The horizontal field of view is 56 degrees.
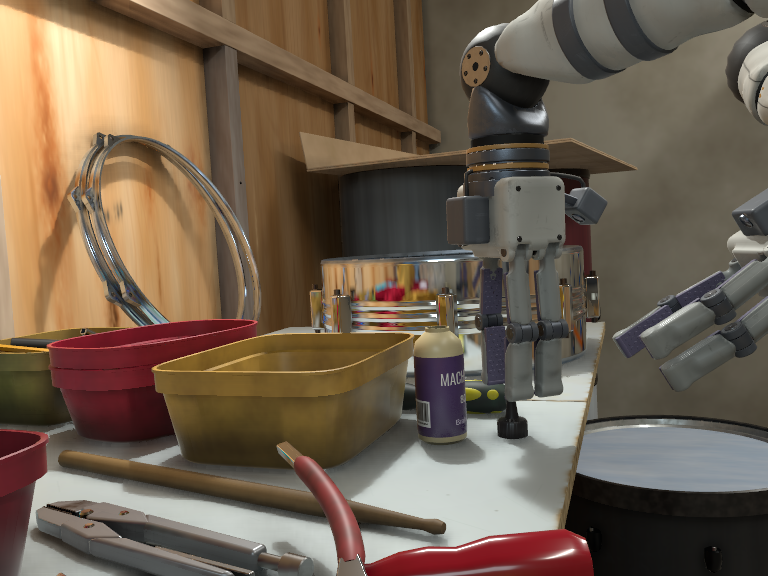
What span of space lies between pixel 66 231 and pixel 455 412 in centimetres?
72.3

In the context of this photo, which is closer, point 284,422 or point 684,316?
point 684,316

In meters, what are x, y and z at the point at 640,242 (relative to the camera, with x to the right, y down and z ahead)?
(0.978, -0.173, 2.743)

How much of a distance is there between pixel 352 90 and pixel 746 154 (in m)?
1.525

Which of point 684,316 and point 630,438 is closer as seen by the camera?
point 684,316

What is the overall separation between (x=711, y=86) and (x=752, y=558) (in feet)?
6.132

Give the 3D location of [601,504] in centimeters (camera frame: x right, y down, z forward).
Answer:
(42.6, 42.4, 140.9)

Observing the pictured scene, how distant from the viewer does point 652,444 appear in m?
1.677

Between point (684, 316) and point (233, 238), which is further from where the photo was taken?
point (233, 238)

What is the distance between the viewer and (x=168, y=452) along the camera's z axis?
58.0 cm

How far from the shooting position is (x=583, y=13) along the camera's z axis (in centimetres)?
45.6

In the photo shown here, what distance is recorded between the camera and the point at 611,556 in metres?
1.401

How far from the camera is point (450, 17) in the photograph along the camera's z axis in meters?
2.906

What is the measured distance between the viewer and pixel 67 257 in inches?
40.70

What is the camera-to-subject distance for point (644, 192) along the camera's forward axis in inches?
107.27

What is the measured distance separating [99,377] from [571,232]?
5.116ft

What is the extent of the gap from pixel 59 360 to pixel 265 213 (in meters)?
1.019

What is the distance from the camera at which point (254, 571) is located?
35.4 cm

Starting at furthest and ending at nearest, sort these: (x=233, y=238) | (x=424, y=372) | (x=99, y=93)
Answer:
(x=233, y=238) > (x=99, y=93) > (x=424, y=372)

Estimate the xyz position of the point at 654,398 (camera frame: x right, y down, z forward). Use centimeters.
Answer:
(104.2, 42.6, 277.2)

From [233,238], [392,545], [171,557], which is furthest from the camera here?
[233,238]

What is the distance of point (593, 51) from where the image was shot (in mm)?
465

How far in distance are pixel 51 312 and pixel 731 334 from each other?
872 mm
